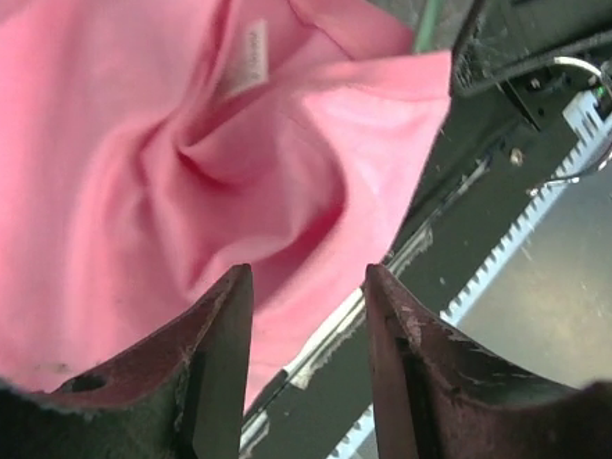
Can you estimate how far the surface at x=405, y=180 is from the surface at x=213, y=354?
12.3 cm
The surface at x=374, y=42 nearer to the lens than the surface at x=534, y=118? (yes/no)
yes
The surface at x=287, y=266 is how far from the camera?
18.7 cm
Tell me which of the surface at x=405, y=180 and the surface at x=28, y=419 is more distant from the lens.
the surface at x=405, y=180
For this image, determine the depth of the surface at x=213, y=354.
9.0 cm
